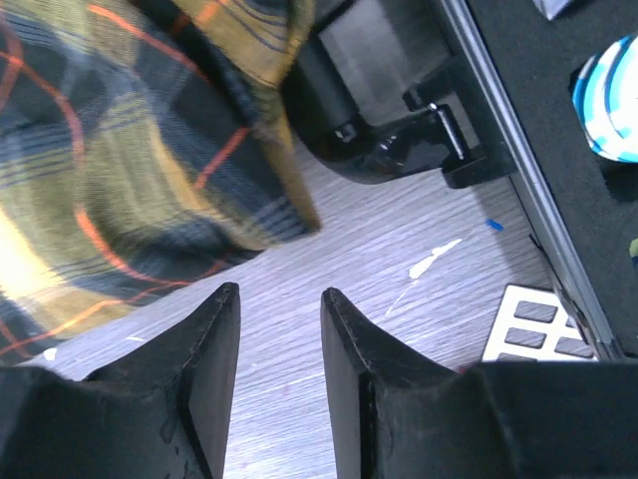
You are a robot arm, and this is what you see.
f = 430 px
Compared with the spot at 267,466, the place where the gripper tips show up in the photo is higher.
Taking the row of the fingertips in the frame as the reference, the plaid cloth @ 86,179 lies above it.
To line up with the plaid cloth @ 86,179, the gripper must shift left.
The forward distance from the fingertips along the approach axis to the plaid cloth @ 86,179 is 1.4 inches.
